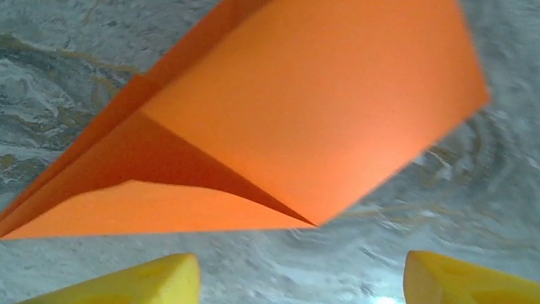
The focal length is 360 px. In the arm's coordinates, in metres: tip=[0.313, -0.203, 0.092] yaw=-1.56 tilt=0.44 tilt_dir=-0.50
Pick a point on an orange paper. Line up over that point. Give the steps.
Orange paper: pixel (302, 93)
Spot straight below the gripper: (266, 208)
Gap right in the image: about 0.011 m
Gap up in the image: about 0.048 m
Image right, in the arm's axes = (cos(yaw), sin(yaw)) = (cos(-1.56), sin(-1.56)) = (0.011, -1.000)
Image up, in the arm's axes = (-sin(yaw), cos(yaw)) = (1.000, 0.011)
Move = gap right * image right + gap up * image up = 0.011 * (0.011, -1.000) + 0.048 * (1.000, 0.011) = (0.048, -0.010) m
Target = tip + move = (0.313, -0.203) + (0.048, -0.010) = (0.361, -0.213) m
Distance to move = sqrt(0.048^2 + (-0.010)^2) = 0.049 m
Lined up already (within 0.02 m)? 0.049 >= 0.02, so no
